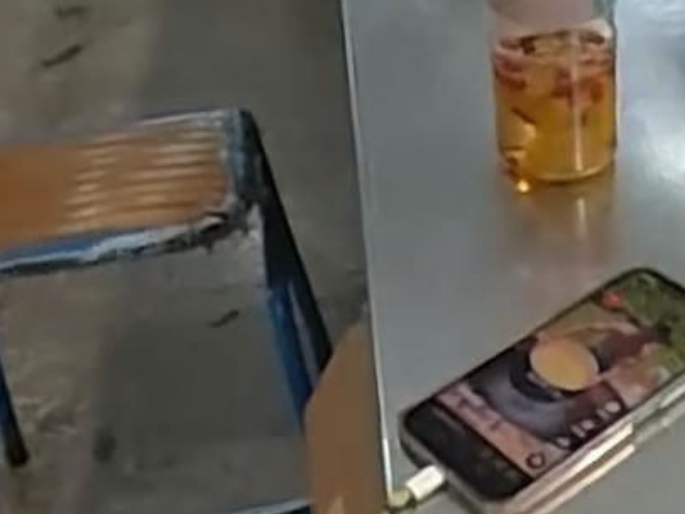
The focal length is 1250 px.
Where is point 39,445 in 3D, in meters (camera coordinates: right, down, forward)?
(-0.347, 0.219, 1.579)

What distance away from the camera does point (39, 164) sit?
4.039ft

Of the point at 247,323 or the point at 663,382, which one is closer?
the point at 663,382

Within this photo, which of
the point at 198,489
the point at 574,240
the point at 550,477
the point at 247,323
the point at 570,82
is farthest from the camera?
the point at 247,323

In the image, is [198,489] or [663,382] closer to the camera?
[663,382]

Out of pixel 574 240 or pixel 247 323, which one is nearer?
pixel 574 240

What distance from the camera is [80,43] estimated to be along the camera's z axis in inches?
92.48

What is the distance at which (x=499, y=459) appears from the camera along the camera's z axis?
21.48 inches

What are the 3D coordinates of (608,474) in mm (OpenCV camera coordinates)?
(117, 97, 549)

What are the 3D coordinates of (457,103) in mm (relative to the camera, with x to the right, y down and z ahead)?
(89, -119, 974)

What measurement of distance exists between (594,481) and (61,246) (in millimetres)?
651

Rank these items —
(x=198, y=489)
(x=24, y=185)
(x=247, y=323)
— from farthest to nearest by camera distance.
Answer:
(x=247, y=323), (x=198, y=489), (x=24, y=185)

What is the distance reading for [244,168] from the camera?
1.203 metres

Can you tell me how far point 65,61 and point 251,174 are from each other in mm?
1251

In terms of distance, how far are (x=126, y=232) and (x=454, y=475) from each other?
2.015 ft

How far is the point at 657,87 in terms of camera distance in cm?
83.6

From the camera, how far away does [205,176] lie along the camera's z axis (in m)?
1.146

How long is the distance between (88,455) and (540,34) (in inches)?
37.43

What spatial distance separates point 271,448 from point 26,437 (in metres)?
0.340

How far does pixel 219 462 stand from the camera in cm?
145.3

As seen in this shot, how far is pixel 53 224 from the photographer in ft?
3.920

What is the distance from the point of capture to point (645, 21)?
87.4 cm

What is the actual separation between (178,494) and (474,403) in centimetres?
97.5
